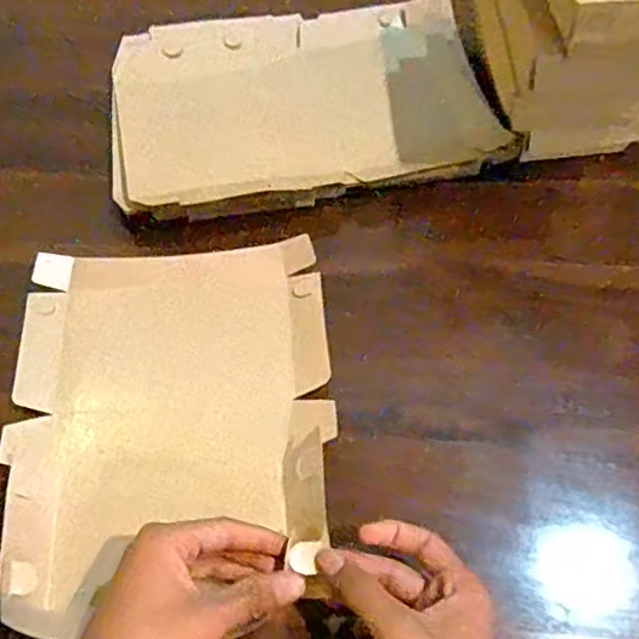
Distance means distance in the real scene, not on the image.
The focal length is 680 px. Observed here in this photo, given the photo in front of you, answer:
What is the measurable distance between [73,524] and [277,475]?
14.5cm

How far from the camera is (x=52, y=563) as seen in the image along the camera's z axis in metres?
0.430

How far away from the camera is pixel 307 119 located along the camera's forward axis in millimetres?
647

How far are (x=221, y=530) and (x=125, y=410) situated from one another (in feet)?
0.529

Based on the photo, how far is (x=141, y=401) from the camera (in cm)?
51.2

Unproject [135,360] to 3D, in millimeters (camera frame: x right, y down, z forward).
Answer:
(-148, 33, 531)

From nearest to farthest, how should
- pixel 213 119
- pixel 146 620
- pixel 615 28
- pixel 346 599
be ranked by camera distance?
pixel 146 620, pixel 346 599, pixel 615 28, pixel 213 119

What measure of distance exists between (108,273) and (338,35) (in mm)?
344

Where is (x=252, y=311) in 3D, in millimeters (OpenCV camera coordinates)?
(-56, -6, 545)

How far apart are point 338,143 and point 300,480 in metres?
0.325

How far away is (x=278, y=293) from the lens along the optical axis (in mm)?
546

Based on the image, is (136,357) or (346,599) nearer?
(346,599)

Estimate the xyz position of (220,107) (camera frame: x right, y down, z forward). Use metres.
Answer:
(-0.096, -0.200, 0.650)

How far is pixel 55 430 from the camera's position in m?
0.485

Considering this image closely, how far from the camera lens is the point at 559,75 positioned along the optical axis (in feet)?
1.630

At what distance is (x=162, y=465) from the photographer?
49.1 centimetres

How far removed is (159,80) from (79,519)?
0.419 m

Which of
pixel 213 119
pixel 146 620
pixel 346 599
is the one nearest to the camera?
pixel 146 620

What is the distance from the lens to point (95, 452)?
485mm

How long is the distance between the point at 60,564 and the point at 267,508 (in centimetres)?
14.3

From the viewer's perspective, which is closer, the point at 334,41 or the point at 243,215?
the point at 243,215

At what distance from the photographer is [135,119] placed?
62.2 centimetres

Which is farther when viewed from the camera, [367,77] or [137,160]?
[367,77]
